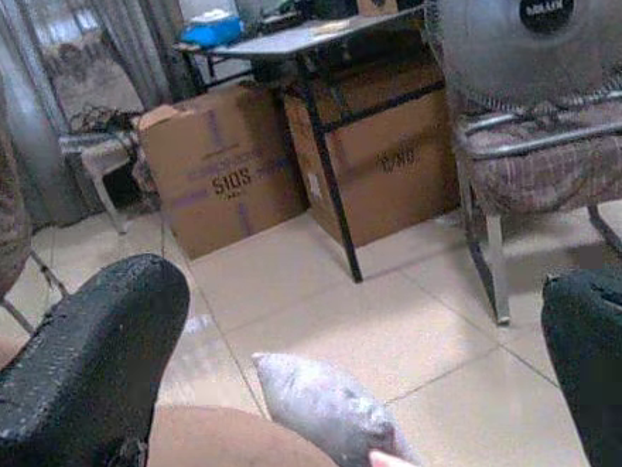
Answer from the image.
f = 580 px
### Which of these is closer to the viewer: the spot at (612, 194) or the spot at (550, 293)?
The spot at (550, 293).

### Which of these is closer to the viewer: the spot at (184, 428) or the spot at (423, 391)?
The spot at (184, 428).

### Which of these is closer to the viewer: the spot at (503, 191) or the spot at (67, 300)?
The spot at (67, 300).

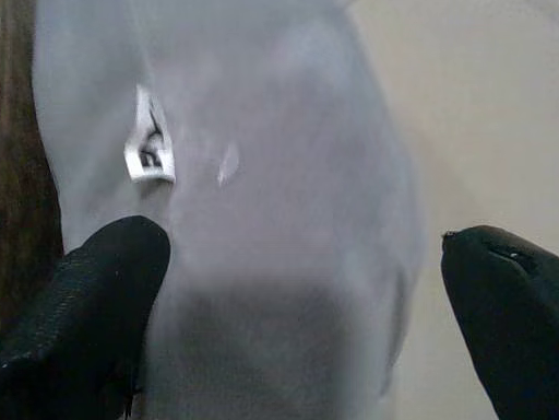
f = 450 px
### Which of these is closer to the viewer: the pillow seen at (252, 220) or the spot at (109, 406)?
The spot at (109, 406).

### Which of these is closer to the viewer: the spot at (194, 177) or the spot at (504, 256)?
The spot at (504, 256).

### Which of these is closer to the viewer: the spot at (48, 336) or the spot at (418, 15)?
The spot at (48, 336).

